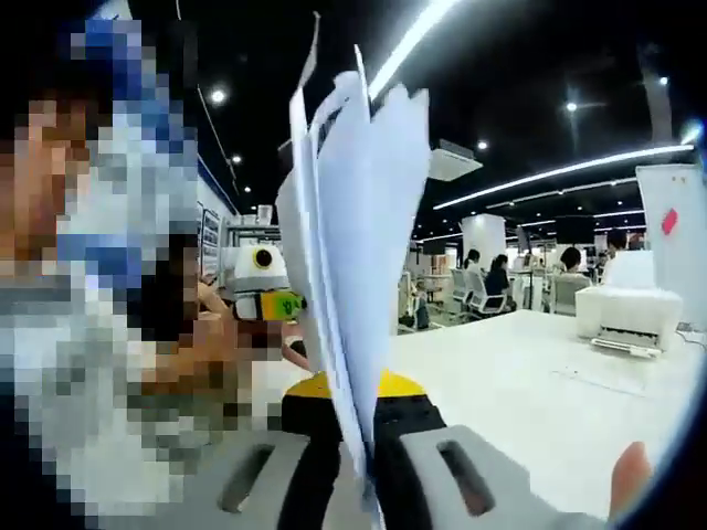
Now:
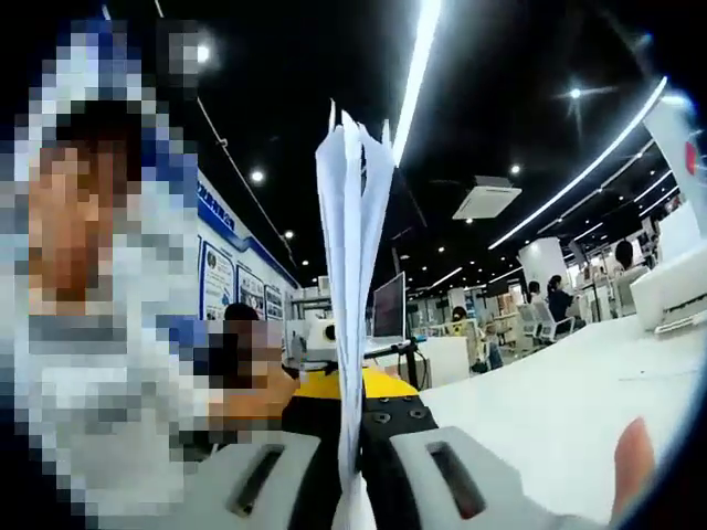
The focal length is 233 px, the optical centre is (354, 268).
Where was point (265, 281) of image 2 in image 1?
[205, 205]
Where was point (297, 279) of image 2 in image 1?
[236, 206]
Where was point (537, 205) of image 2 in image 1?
[493, 184]
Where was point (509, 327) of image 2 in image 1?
[440, 287]
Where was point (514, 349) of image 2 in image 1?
[441, 309]
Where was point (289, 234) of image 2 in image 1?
[237, 159]
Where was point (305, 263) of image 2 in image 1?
[247, 190]
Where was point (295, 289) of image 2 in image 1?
[233, 216]
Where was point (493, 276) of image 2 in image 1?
[430, 235]
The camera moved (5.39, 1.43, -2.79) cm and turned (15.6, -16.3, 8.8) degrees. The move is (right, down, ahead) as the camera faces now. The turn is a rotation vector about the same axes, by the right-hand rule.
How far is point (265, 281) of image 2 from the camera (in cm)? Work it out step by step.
Same point in image 1: (205, 205)
Lens distortion: too large to triangulate
Estimated depth ~ 370.7 cm
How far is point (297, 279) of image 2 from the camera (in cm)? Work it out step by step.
Same point in image 1: (236, 206)
Lens distortion: too large to triangulate
Estimated depth ~ 515.7 cm
